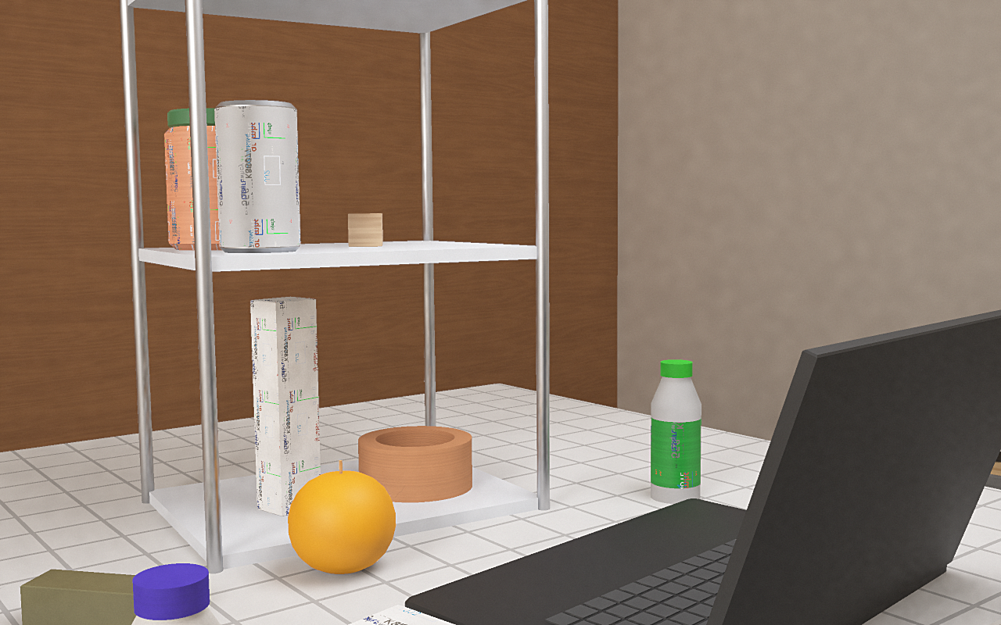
camera range gap the bottle @ 676,435 over the block @ 77,598 (inches)	10.9
the spot at 747,50 range from camera (inches)	175.6
far object the laptop @ 816,512 vs the spot at 432,480	spot at 432,480
range the laptop @ 816,512 to the bottle @ 676,435 (inches)	16.3
